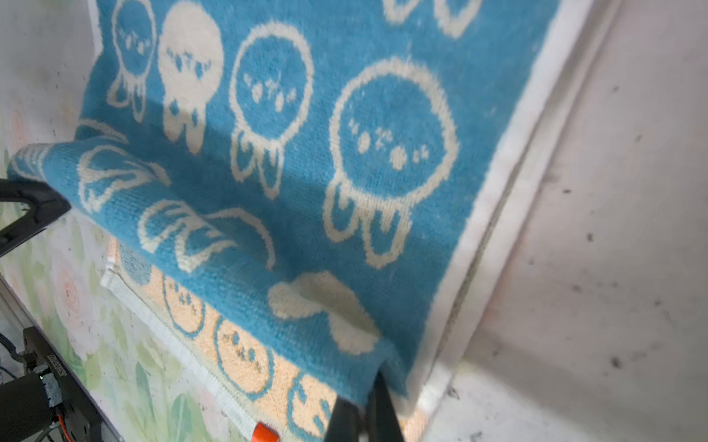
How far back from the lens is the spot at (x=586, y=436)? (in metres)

0.090m

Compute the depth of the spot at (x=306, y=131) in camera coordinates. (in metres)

0.120m

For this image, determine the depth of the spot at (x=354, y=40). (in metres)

0.103m

